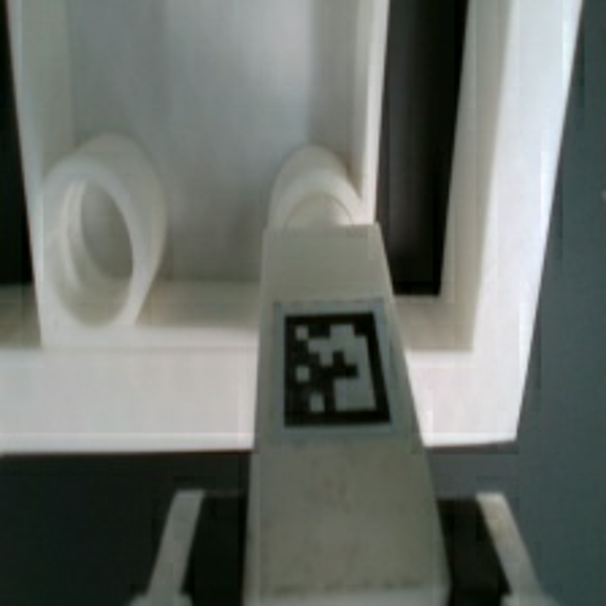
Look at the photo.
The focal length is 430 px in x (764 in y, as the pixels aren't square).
Prompt: Of the spot at <537, 445> and the spot at <68, 244>, which is a longer way from the camera?
Response: the spot at <537, 445>

Prompt: The spot at <144, 242> vs the spot at <580, 453>, which is nearer the lens?
Response: the spot at <144, 242>

Prompt: For this image, determine the depth of the spot at <179, 28>.
Response: 13.9 centimetres

Prompt: In three-dimensional space, how far apart are the spot at <537, 445> and the spot at <179, 28>?
Response: 16.9 centimetres

Prompt: How far away from the viewer does the spot at <472, 461> sit?
Response: 18.3 centimetres

Prompt: distance camera the spot at <125, 396>
Response: 13.3 centimetres

Prompt: The spot at <68, 244> and the spot at <472, 461>: distance?
Response: 16.1 centimetres

